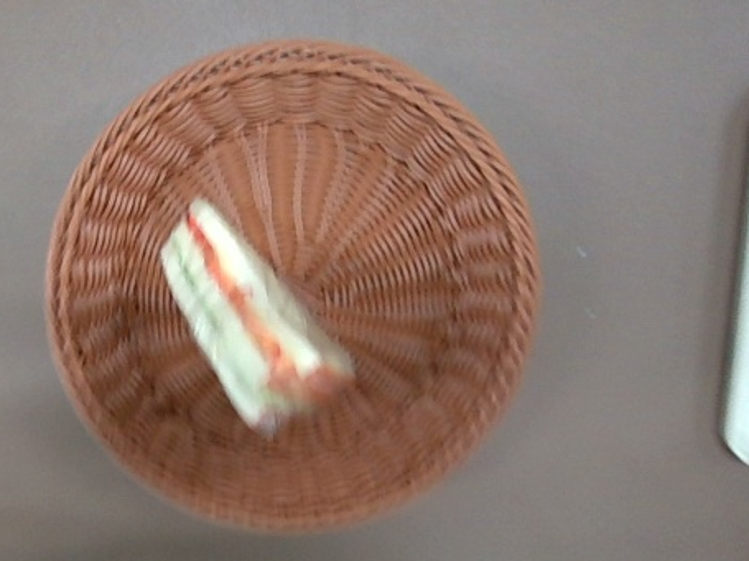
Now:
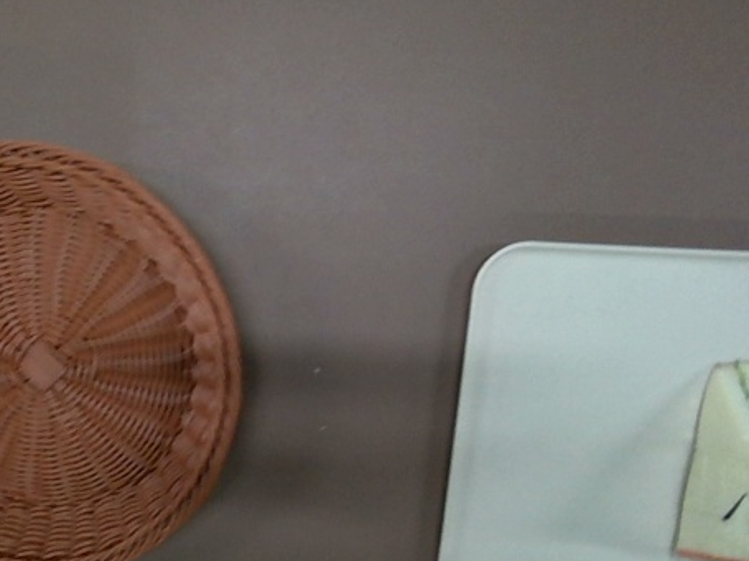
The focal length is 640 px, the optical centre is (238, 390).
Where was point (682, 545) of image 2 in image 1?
out of view
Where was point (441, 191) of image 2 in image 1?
[722, 23]
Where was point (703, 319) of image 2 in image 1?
out of view
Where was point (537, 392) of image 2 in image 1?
out of view
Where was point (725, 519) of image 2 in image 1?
out of view
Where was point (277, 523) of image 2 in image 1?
[546, 427]
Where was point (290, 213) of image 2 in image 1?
[547, 83]
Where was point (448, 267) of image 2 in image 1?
[728, 112]
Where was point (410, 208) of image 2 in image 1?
[684, 51]
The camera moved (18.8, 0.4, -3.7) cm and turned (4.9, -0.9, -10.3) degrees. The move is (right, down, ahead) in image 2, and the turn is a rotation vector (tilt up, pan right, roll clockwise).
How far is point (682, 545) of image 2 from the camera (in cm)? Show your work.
Match in image 1: out of view, so can't triangulate
Depth by eye ≈ 45.7 cm
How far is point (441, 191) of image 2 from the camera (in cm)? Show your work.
Match in image 1: (722, 23)
Lens distortion: small
With the camera's turn undone = (722, 23) rotated by (-4.9, 0.9, 10.3) degrees = (771, 177)
Disparity in x = 771 - 441 = 330 px
Pixels from centre = 771 - 238 = 533 px
Depth = (focal length · move right - pixels from centre · move ahead) / disparity = (640 · 18.8 - 533 · (-3.7)) / 330 = (12032 - (-1972.1)) / 330 = 14004.1 / 330 = 42.4 cm
